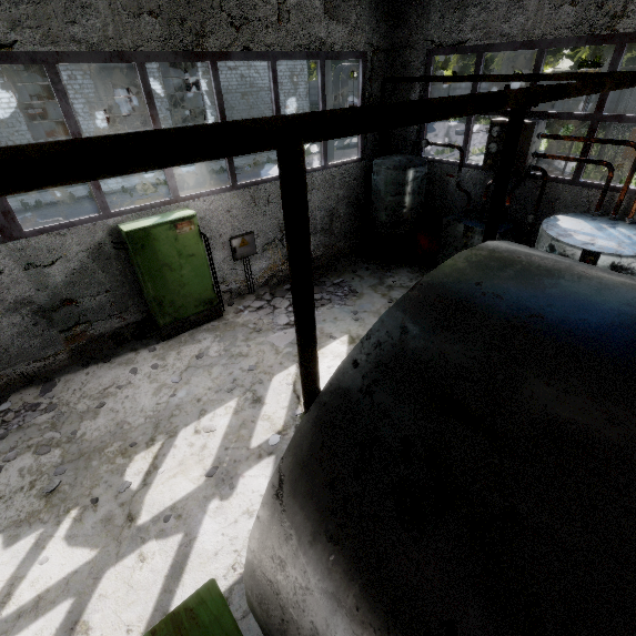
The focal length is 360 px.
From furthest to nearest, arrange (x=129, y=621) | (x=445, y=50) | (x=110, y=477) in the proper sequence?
1. (x=445, y=50)
2. (x=110, y=477)
3. (x=129, y=621)

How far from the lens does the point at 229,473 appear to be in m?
5.17

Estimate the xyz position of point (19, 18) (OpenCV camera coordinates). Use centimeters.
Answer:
(-406, -409, 483)

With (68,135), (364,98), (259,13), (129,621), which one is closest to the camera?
(129,621)

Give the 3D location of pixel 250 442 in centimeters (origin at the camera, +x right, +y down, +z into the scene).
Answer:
(-103, 190, 557)

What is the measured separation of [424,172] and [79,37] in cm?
732

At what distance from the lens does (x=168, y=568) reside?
4.25 metres

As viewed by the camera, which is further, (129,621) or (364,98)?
(364,98)

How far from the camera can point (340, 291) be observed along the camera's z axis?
358 inches

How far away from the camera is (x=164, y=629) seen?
1.81 m

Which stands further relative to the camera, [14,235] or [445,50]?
[445,50]

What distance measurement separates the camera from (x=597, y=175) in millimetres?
16224

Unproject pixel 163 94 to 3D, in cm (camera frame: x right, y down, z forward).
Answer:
(-1133, -1649, 2598)

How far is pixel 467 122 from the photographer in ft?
26.9

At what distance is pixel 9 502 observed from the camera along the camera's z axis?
5.03 metres

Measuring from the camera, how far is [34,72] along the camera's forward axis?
34.2 metres

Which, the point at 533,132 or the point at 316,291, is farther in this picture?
the point at 316,291

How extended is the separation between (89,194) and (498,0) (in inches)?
731

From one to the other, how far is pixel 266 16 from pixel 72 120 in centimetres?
408

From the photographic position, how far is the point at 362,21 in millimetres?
7948

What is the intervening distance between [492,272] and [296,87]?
121 ft

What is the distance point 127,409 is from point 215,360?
1.71 meters

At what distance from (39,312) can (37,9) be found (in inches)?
181
